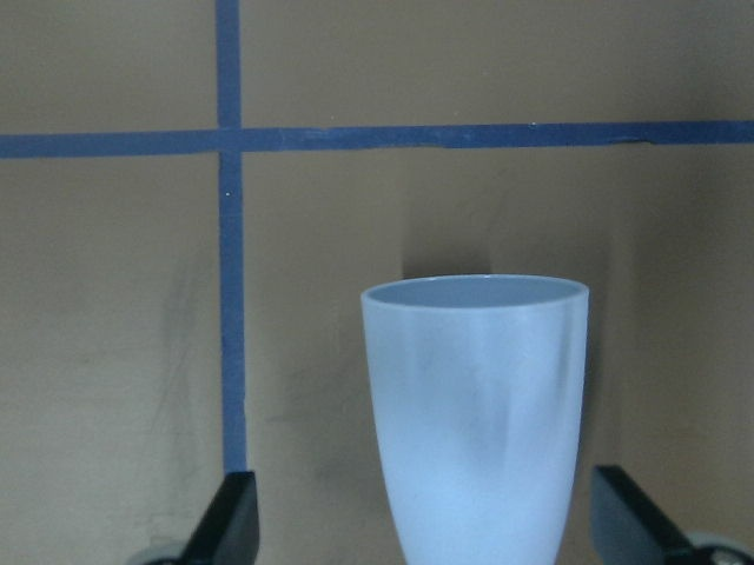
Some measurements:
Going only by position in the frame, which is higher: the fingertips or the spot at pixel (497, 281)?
The spot at pixel (497, 281).

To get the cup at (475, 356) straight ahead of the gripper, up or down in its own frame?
Up.

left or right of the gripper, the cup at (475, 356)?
Right.

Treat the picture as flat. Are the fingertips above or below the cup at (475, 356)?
Below.

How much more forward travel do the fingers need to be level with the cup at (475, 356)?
0.8 centimetres.

